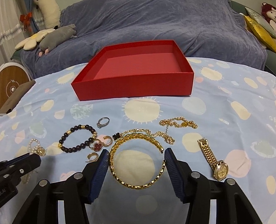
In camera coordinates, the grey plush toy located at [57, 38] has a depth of 34.6 in.
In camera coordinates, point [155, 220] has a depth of 3.9 in.
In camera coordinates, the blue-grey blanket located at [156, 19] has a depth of 35.0 in.
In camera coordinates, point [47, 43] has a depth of 32.5 in.
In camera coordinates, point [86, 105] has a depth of 9.2 in.
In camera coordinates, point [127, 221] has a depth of 4.0 in.
